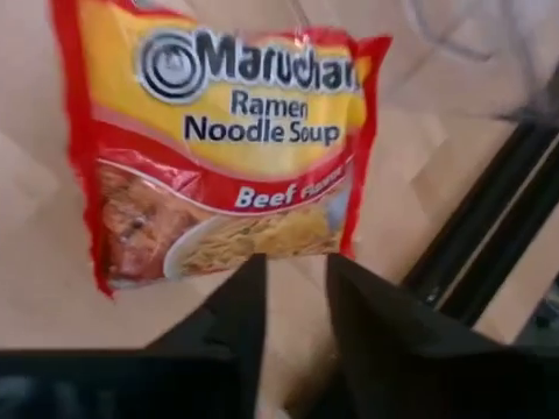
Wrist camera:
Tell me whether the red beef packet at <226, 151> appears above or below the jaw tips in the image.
The red beef packet at <226, 151> appears above the jaw tips in the image.
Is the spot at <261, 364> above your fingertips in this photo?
No.
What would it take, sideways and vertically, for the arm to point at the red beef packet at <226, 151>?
To point right at the red beef packet at <226, 151>, I need to shift 2.5 centimeters to the left and 2.5 centimeters up.
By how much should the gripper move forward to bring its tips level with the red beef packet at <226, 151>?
In the gripper's forward direction, the gap from the tips to the red beef packet at <226, 151> measures 5.0 centimeters.
